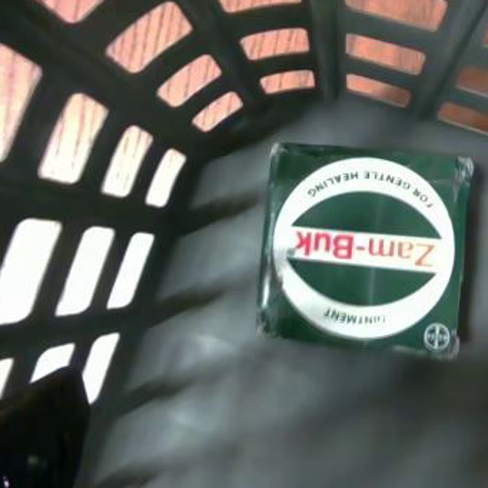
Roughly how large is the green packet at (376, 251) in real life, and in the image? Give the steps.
Real size ≈ 6.4 cm
Endpoints: (264, 241), (462, 259)
Size in the image = √((462 - 264)² + (259 - 241)²) = 199 px
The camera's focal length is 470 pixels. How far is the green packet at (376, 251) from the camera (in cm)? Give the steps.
Depth = focal length · real size / size in the image = 470 · 6.4 / 199 = 15.1 cm
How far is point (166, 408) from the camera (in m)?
0.174
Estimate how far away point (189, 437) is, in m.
0.173
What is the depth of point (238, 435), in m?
0.172
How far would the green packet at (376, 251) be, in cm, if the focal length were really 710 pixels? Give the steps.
Depth = focal length · real size / size in the image = 710 · 6.4 / 199 = 22.8 cm
